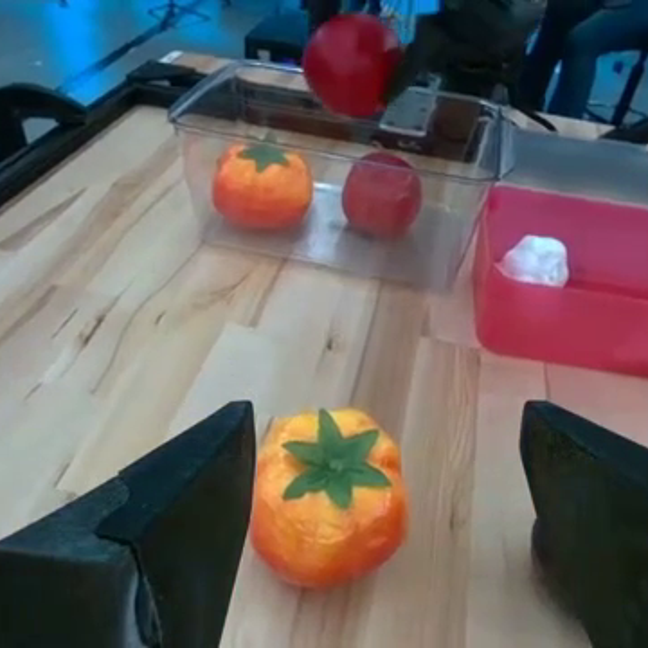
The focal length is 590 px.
**Given a maximum fingertip travel of 9.3cm, is the green leaf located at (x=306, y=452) within reach of the gripper? Return a boolean.**
False

**Suppose the large red ball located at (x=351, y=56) doesn't move. Would the green leaf have to travel farther from the camera or closer to the camera to reach it?**
Farther.

**In the wrist camera image, which vertical direction is the large red ball from the green leaf? Reply with down or up.**
Up.

